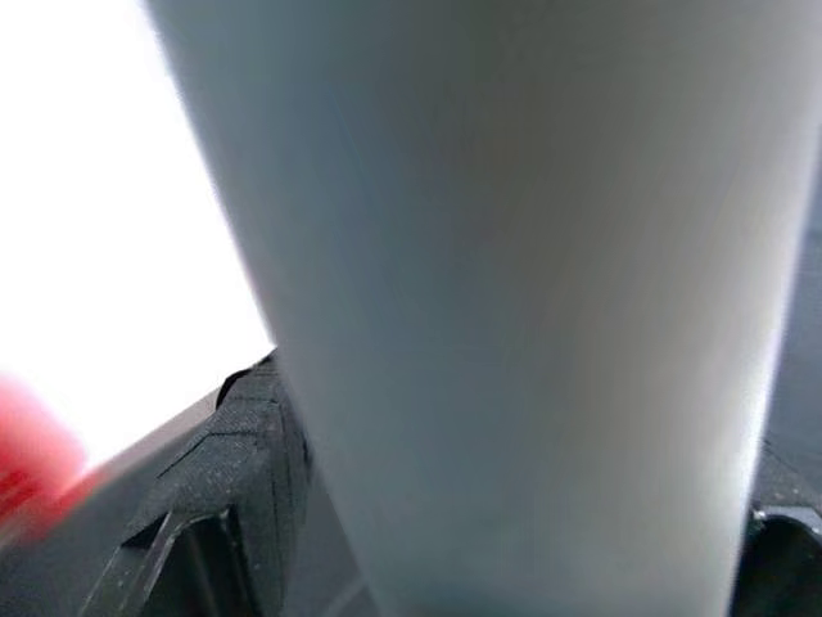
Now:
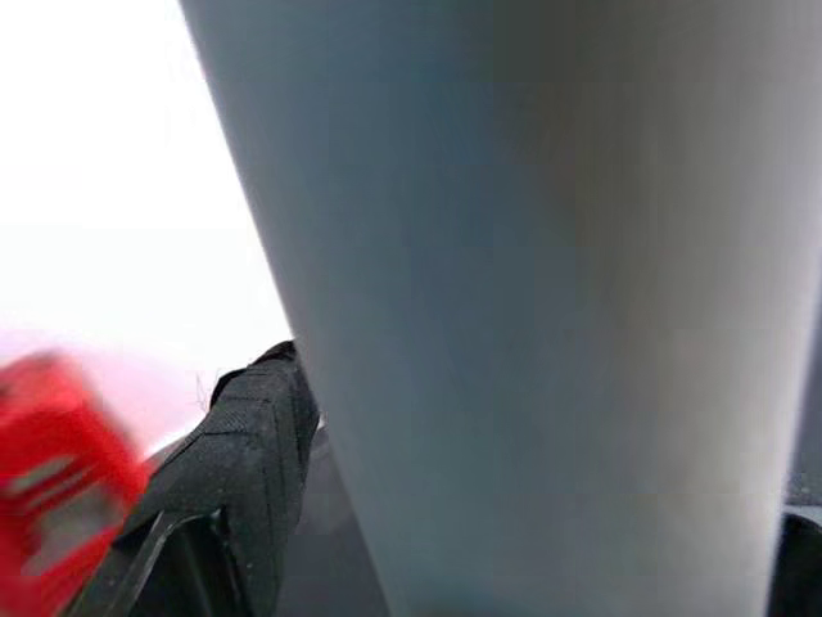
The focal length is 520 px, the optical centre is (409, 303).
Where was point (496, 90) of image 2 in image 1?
out of view
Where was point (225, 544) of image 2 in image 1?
on the gripper
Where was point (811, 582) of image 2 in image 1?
on the gripper
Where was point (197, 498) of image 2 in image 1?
on the gripper
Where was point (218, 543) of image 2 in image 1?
on the gripper
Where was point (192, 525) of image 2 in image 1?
on the gripper
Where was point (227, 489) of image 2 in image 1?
on the gripper
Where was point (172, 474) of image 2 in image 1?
on the gripper
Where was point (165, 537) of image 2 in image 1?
on the gripper
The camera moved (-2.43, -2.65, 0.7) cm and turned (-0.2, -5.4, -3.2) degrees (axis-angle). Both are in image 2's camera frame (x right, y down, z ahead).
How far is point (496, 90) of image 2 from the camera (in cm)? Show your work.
Match in image 1: out of view, so can't triangulate
Depth by eye ≈ 4.0 cm
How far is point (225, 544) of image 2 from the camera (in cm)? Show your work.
Match in image 1: it moves with the camera, so can't triangulate
Depth by eye ≈ 6.2 cm
